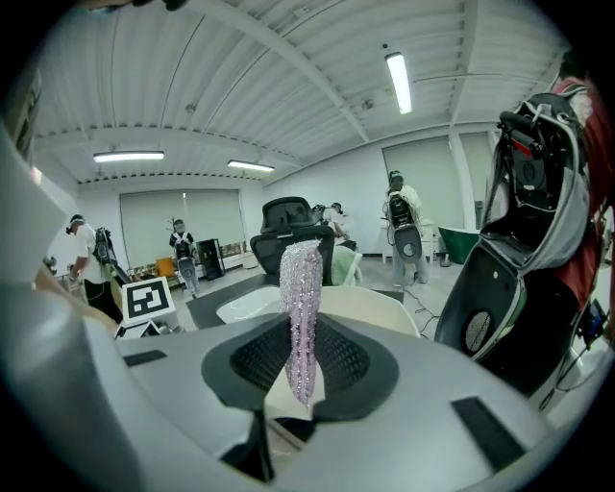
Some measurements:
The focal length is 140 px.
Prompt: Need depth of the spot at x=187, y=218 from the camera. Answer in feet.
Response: 10.4 feet

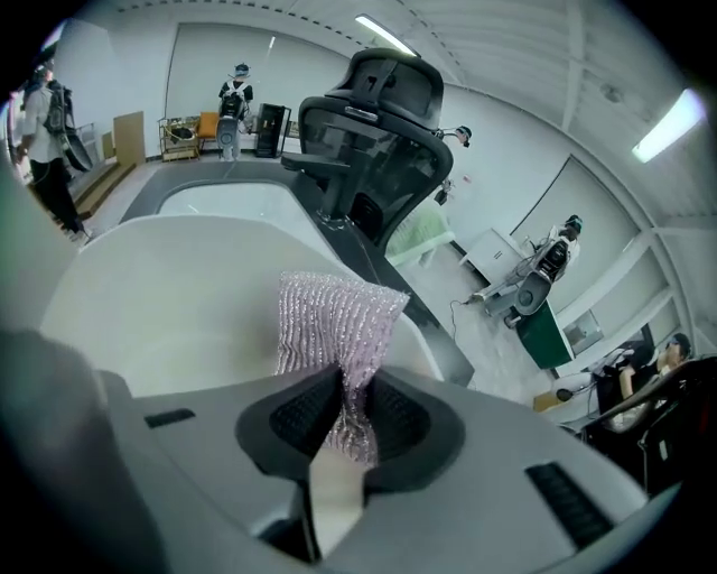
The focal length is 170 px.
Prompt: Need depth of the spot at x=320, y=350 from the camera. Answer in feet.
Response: 0.3 feet

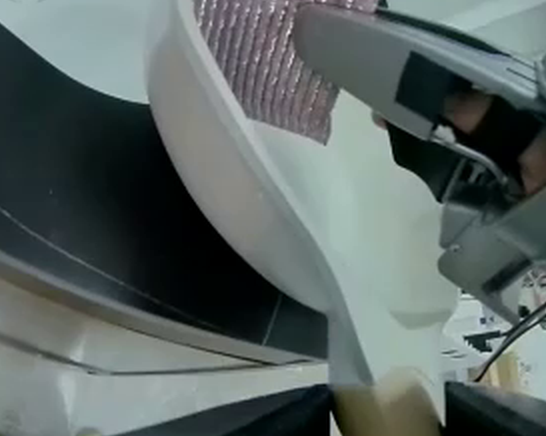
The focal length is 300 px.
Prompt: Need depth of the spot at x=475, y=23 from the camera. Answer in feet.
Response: 8.1 feet

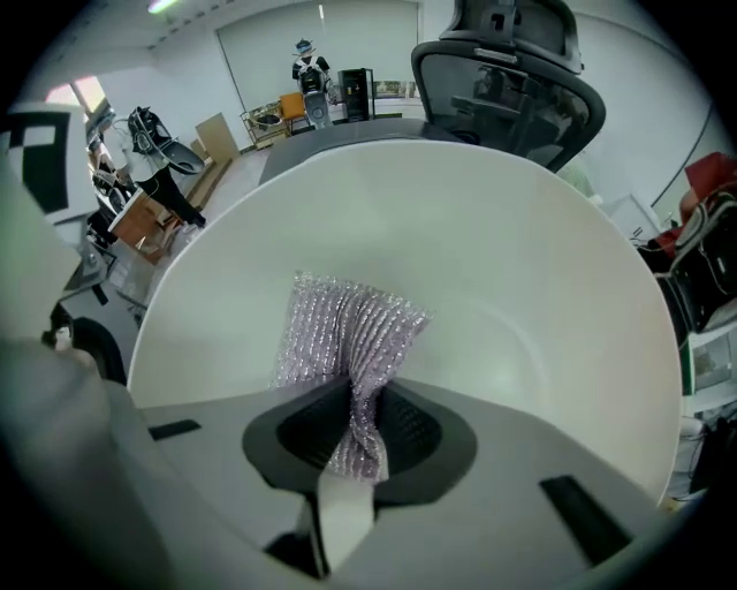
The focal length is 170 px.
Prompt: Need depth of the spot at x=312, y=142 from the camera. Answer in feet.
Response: 1.2 feet

